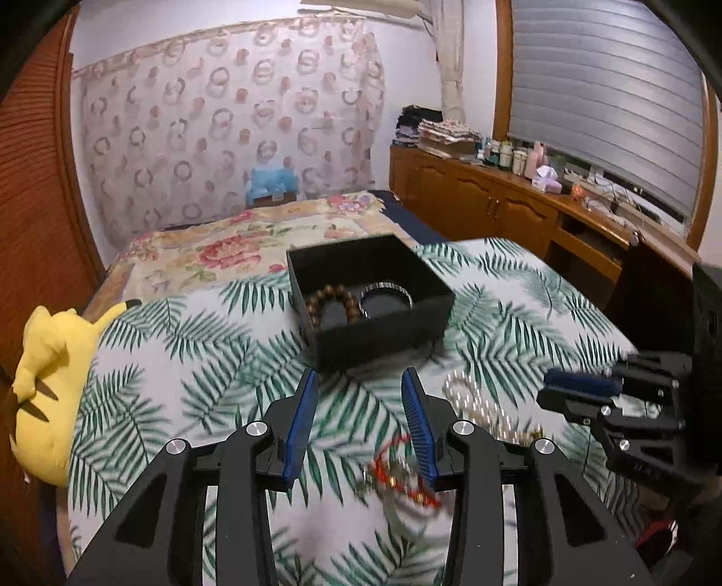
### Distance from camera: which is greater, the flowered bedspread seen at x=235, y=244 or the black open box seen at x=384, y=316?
The more distant is the flowered bedspread.

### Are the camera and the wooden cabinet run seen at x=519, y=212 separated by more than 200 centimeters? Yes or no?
no

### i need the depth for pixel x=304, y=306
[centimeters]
The camera is 22.0 centimeters from pixel x=304, y=306.

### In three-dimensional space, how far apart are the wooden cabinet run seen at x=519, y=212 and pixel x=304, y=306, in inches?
Approximately 54.0 inches.

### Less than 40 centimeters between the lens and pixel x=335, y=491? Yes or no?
yes

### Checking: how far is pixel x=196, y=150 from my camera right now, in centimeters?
Its depth is about 145.8 centimeters.

